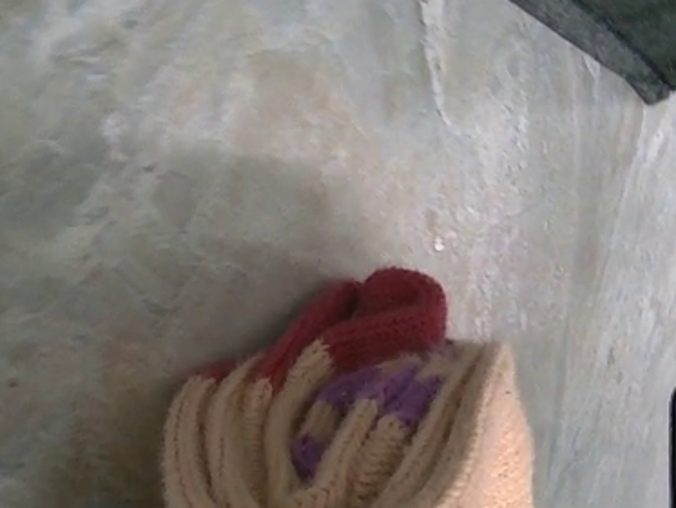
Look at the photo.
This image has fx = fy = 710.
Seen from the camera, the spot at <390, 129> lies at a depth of 5.2in.
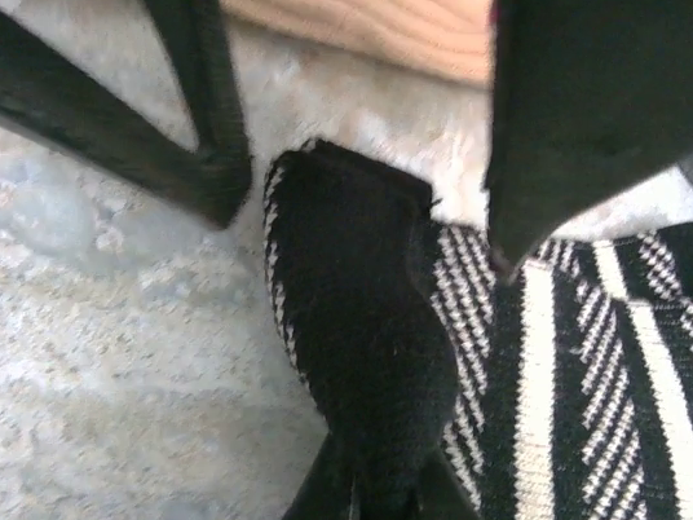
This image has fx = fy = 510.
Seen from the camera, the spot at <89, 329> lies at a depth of 3.6in.
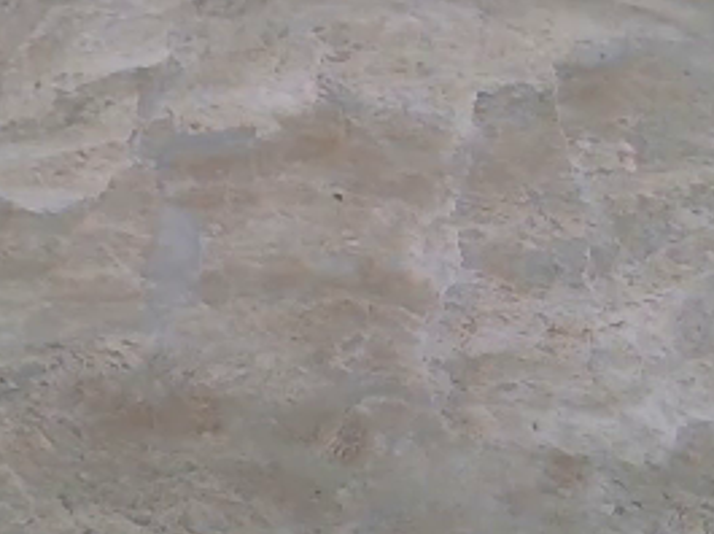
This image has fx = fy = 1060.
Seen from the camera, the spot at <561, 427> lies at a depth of 6.9in.
